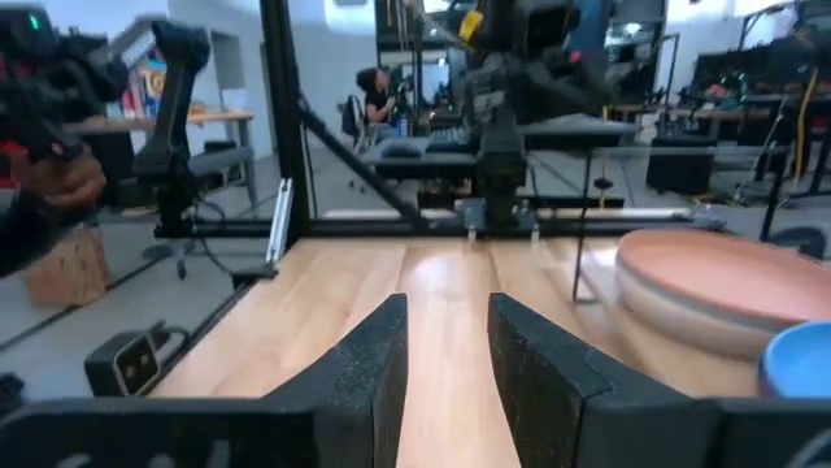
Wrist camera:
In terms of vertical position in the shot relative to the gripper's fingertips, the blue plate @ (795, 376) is further down.
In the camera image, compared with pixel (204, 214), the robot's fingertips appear lower.
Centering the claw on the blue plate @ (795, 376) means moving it 21.8 cm to the right and 11.1 cm down.
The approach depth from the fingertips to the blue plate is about 11.1 cm.
